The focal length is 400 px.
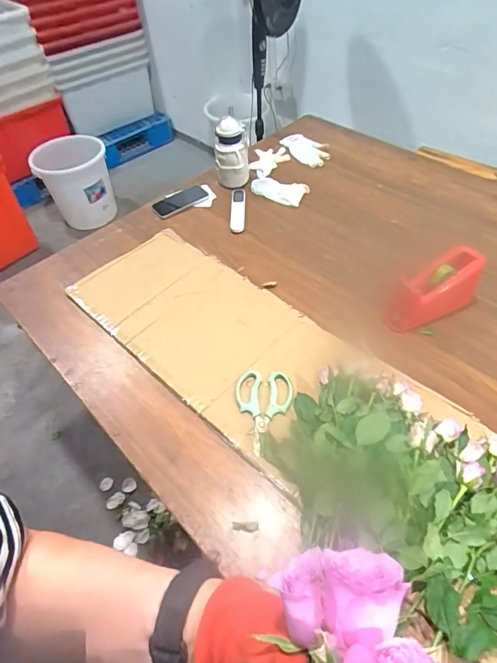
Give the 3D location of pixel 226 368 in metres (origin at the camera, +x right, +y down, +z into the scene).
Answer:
(-0.042, 0.071, 0.759)

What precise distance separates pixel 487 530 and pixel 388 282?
1.720 feet

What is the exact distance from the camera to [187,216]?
3.681 feet

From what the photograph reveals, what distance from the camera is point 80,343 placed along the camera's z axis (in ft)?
2.77

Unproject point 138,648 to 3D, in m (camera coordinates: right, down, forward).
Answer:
(-0.073, 0.211, 0.266)

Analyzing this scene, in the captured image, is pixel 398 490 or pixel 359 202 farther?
pixel 359 202

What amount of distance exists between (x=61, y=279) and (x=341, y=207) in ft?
2.67

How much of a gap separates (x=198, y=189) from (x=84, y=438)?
3.179ft

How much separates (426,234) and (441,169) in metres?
0.52

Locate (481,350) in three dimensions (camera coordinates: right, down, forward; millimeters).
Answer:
(465, 37, 795)

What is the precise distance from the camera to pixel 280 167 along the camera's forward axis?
4.633ft

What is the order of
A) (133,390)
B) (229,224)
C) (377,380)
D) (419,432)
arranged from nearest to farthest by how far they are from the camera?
(419,432) → (377,380) → (133,390) → (229,224)

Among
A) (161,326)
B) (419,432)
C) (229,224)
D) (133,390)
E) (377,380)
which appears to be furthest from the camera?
(229,224)

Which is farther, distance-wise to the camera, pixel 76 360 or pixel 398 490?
pixel 76 360

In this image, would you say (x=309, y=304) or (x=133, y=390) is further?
(x=309, y=304)

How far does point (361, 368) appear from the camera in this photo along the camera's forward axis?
0.70 metres

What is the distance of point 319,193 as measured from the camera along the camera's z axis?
4.196ft

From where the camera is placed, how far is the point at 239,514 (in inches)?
23.71

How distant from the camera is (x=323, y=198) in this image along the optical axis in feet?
4.11

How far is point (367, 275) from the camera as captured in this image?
0.94 m

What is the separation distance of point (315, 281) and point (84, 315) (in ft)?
1.76

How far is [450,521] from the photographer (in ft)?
1.82

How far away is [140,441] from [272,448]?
0.23 m
